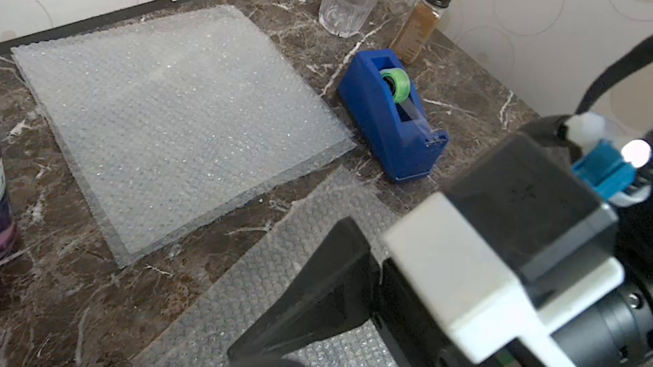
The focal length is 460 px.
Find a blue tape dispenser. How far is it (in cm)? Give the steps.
Location: (376, 89)
Edges: (363, 133), (419, 96)
Apparent size = √((419 - 363)² + (133 - 96)²) = 67 px
Real size ≈ 7.8 cm
Depth = focal length · real size / apparent size = 460 · 7.8 / 67 = 53.6 cm
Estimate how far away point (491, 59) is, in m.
0.82
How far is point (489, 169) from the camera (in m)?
0.12
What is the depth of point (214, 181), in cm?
47.3
